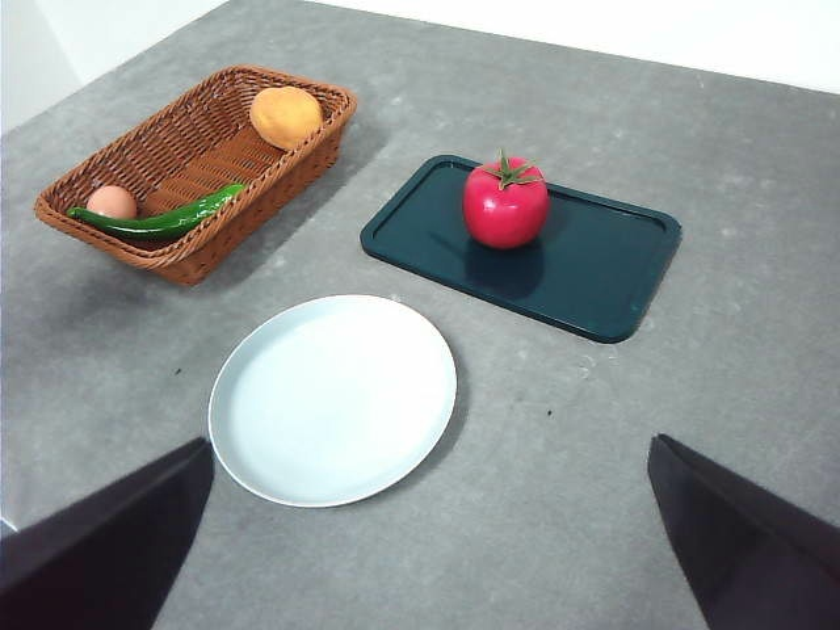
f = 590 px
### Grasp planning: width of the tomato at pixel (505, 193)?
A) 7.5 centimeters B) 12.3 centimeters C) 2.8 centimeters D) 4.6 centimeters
A)

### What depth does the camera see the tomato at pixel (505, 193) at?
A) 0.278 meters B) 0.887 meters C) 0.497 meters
C)

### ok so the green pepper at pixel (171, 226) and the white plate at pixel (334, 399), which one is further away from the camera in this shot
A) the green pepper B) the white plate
A)

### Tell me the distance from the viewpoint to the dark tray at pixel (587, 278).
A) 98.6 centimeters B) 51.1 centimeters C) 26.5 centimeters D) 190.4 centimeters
B)

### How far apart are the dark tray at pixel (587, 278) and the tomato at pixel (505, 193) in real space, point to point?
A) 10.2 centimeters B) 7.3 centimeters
A)

